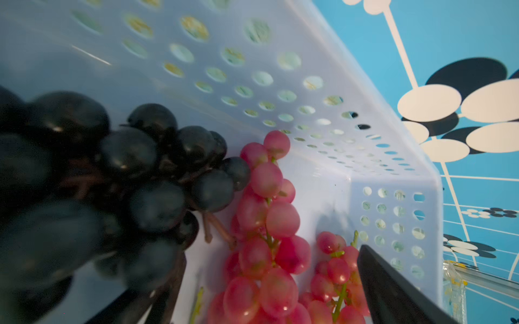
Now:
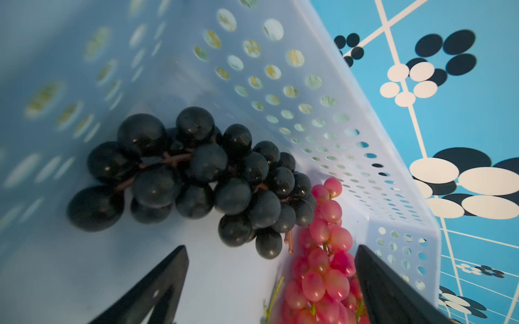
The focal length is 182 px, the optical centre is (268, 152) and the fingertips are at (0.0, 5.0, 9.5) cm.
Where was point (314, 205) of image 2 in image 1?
[243, 174]
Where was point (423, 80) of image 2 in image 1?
out of view
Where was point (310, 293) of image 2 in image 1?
[234, 314]
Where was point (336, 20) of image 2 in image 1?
out of view
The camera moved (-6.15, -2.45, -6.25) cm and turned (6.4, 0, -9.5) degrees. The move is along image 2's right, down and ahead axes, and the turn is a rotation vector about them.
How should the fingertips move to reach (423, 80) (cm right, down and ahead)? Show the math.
Same point in image 1: out of view, so can't triangulate
Depth by eye ~ 20.2 cm
Right of the camera ~ 17.2 cm
Down from the camera ~ -7.5 cm
From the fingertips = (right, down, depth) - fingertips = (17.2, -7.5, 20.2) - (0.0, 5.0, 9.5) = (17.2, -12.5, 10.7) cm
Between the fingers? no
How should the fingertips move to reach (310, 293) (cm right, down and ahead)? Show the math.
Same point in image 1: (234, 314)
Lens distortion: small
With the camera's turn undone = (234, 314) rotated by (-6.4, 0, 9.5) degrees = (199, 345)
Parallax in x = 199 - 310 = -111 px
Pixels from centre = 199 - 268 = -69 px
Depth = (focal length * move right - pixels from centre * move ahead) / parallax = (182 * (-6.15) - (-69) * (-6.25)) / (-111) = (-1119.3 - 431.25) / (-111) = -1550.55 / (-111) = 14.0 cm
Right of the camera ~ 3.3 cm
Down from the camera ~ 10.2 cm
From the fingertips = (right, down, depth) - fingertips = (3.3, 10.2, 14.0) - (0.0, 5.0, 9.5) = (3.3, 5.2, 4.5) cm
Between the fingers? no
